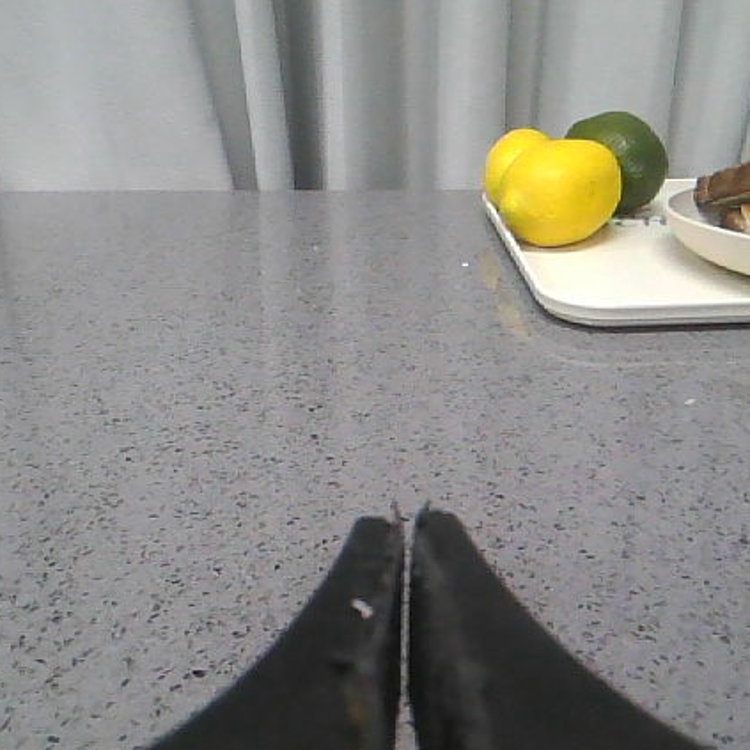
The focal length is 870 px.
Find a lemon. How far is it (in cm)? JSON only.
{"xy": [561, 190], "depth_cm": 50.4}
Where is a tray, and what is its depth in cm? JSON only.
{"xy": [632, 275], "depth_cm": 48.3}
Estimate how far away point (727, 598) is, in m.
0.24
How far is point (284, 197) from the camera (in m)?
0.68
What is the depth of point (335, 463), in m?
0.30
